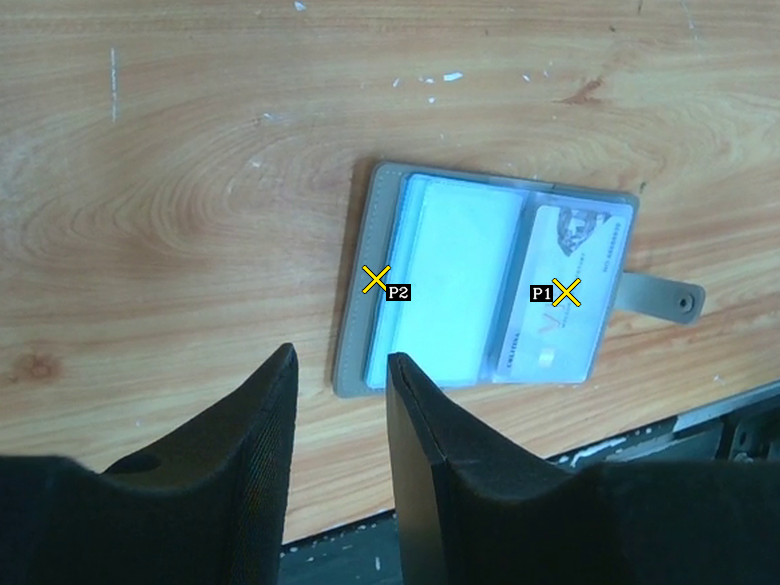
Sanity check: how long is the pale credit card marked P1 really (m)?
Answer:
Estimated 0.093 metres.
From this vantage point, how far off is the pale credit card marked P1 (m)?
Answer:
Looks like 0.283 metres.
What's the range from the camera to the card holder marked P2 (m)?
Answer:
Around 0.243 metres.
